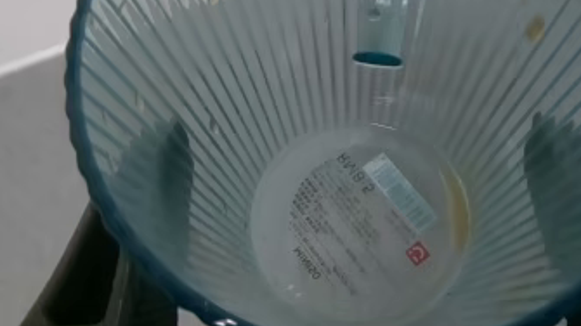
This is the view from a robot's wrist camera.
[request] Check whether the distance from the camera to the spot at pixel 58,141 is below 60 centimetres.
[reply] yes
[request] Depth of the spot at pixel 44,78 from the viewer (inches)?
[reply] 20.3 inches
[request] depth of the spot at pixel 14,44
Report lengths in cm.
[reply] 51.6 centimetres
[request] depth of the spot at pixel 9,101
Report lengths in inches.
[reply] 20.8 inches
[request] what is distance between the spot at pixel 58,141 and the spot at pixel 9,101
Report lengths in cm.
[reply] 9.1 centimetres
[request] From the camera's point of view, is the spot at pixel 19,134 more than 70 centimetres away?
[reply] no
